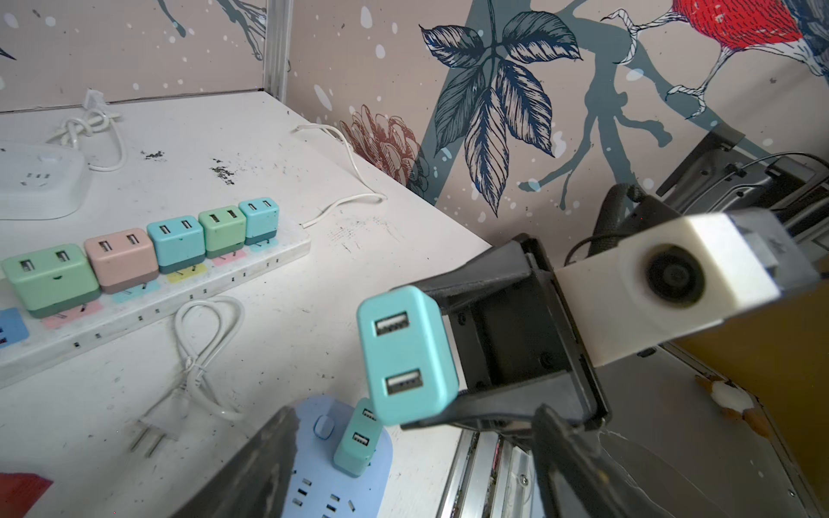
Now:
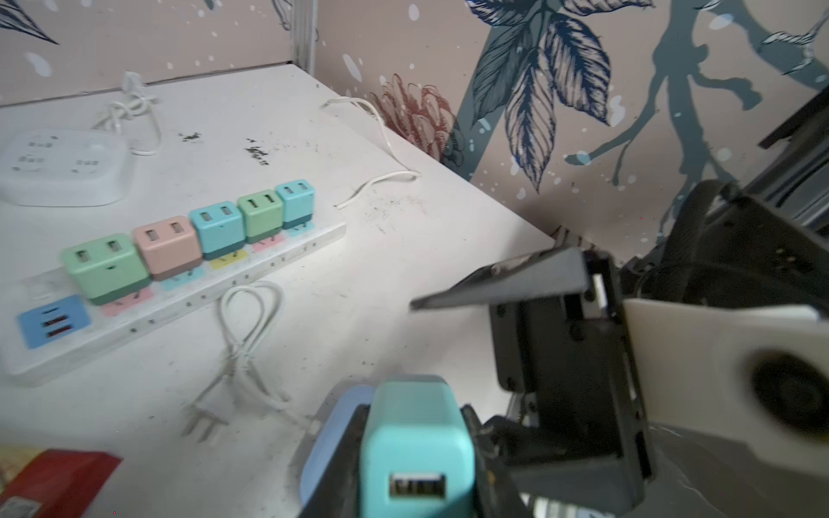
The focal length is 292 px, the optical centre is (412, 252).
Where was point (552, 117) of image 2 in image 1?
[505, 148]
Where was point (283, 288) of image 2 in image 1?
[243, 303]
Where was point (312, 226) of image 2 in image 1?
[276, 242]
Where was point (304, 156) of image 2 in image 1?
[271, 177]
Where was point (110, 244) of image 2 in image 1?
[59, 254]
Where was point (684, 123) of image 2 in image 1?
[614, 156]
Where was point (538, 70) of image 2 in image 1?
[491, 107]
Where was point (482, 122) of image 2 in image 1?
[444, 151]
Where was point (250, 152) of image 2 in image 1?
[216, 171]
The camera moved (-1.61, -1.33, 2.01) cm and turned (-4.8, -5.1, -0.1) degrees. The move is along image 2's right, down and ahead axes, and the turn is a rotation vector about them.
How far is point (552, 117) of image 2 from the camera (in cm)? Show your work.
In image 1: (505, 148)
Lens distortion: small, but non-square pixels can throw off triangulation
Depth by eye ≈ 52.5 cm
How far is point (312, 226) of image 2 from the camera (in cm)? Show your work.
In image 1: (276, 242)
Lens distortion: small
With the camera's turn undone = (276, 242) rotated by (4.8, 5.1, 0.1) degrees = (306, 218)
Shift in y = 218 - 226 = -8 px, too small to triangulate
Depth by eye ≈ 36.9 cm
